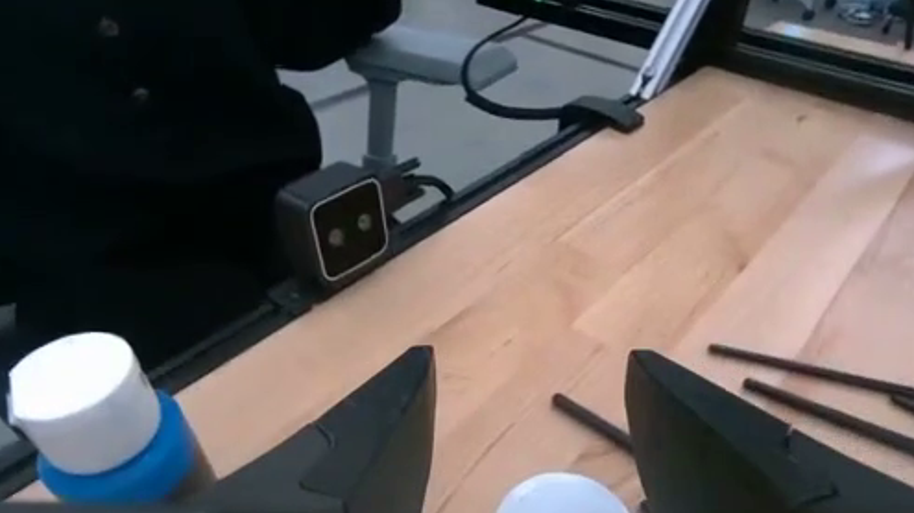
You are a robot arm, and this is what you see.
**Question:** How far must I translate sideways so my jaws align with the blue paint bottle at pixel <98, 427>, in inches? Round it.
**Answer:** left by 3

